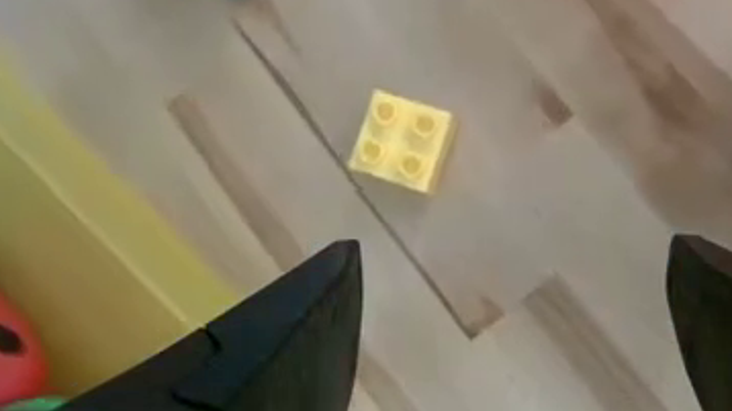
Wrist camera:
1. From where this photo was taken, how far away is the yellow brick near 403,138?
Estimated at 25.2 cm.
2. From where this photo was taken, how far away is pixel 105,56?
Estimated at 30.3 cm.
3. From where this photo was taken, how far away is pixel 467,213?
Estimated at 26.4 cm.
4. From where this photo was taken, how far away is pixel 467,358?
Estimated at 25.9 cm.
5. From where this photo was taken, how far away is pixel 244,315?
Estimated at 8.3 cm.
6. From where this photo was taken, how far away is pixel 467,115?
Estimated at 26.7 cm.
